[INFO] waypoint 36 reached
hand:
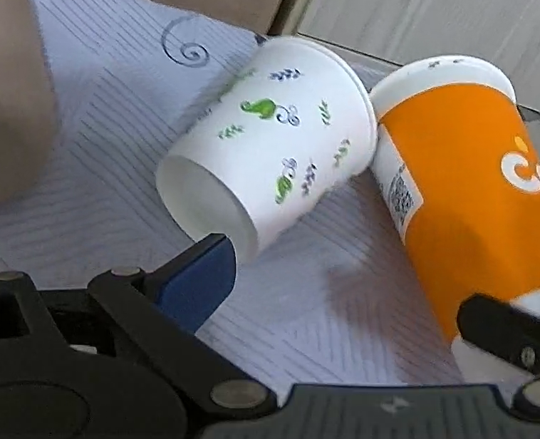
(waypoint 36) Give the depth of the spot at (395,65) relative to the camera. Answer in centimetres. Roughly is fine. ~59 cm.
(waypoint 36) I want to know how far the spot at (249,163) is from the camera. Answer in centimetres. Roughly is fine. ~18 cm.
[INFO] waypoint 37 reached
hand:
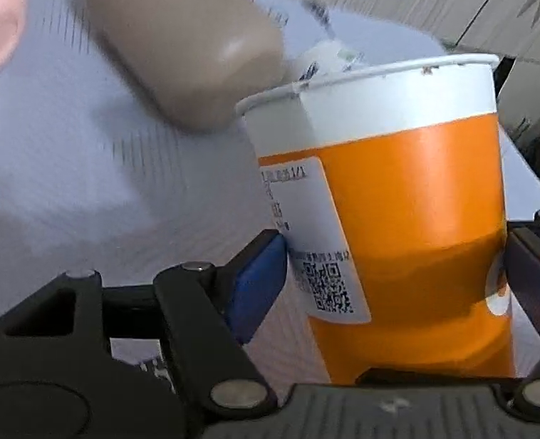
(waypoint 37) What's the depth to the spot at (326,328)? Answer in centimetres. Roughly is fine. ~14 cm.
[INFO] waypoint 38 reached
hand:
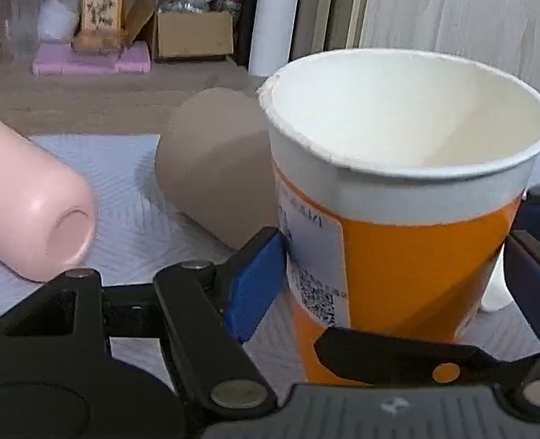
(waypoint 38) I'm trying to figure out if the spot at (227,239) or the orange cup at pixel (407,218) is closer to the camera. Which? The orange cup at pixel (407,218).
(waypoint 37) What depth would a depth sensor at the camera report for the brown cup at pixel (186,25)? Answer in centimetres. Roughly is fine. ~24 cm.
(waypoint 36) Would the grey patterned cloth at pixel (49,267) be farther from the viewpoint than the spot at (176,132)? No.
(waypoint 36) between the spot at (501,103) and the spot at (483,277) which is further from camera The spot at (501,103).
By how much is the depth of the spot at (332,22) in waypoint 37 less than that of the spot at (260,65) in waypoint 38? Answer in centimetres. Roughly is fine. 31 cm.
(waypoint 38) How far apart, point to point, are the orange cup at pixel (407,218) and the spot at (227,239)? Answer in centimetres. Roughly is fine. ~16 cm.
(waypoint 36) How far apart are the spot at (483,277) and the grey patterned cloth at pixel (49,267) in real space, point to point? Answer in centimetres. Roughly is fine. ~16 cm.
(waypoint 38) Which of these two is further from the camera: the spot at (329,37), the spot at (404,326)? The spot at (329,37).
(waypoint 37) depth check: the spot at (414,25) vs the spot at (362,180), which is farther The spot at (414,25).
